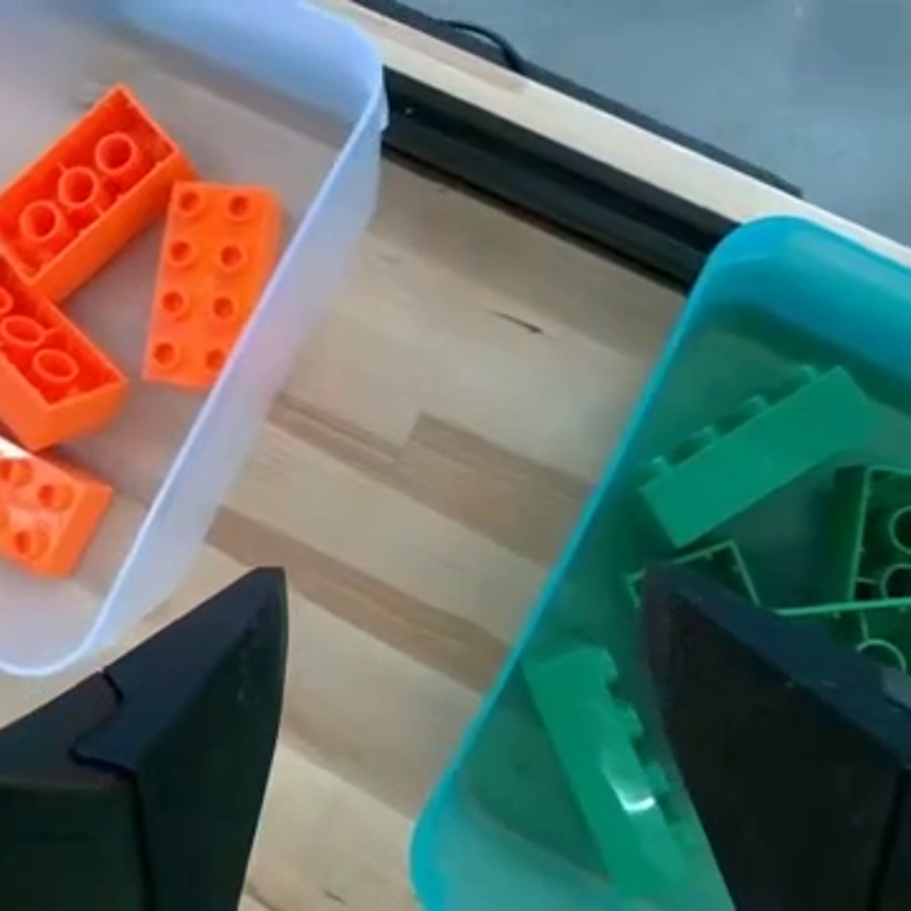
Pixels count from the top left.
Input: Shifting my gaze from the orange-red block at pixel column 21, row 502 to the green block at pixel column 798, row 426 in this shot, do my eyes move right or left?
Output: Right
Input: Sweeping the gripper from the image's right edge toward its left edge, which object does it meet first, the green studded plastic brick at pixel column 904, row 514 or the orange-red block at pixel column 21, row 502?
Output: The green studded plastic brick
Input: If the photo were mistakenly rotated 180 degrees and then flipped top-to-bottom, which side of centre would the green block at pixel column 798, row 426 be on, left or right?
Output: Left
